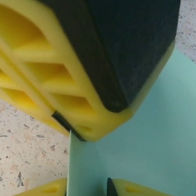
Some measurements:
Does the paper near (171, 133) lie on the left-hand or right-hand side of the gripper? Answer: Right.
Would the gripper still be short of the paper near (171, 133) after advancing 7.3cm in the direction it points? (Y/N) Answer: N.
